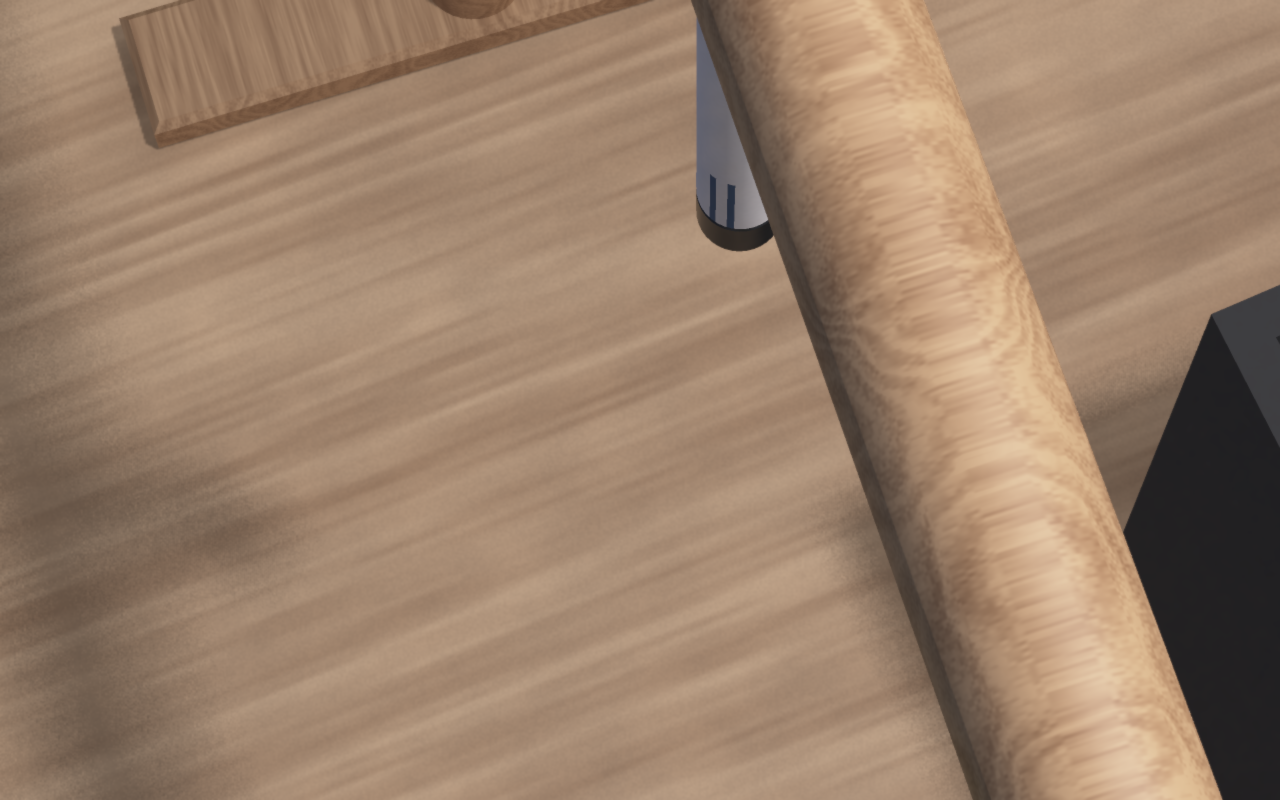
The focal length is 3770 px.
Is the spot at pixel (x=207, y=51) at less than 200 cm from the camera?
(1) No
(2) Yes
2
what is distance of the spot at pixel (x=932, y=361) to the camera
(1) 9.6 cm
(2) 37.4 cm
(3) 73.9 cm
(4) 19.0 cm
2
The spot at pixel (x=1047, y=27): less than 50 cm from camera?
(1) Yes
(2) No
2
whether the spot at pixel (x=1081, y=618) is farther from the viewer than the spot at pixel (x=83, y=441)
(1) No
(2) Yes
1
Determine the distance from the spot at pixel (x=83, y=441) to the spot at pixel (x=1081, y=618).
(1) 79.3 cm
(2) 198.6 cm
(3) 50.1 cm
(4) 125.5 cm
3
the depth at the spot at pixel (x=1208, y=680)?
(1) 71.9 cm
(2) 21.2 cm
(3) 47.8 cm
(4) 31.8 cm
1
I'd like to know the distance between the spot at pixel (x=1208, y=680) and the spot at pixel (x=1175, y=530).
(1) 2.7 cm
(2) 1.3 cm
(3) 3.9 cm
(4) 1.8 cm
3
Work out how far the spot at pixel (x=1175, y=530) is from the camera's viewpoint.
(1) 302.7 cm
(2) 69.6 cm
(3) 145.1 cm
2
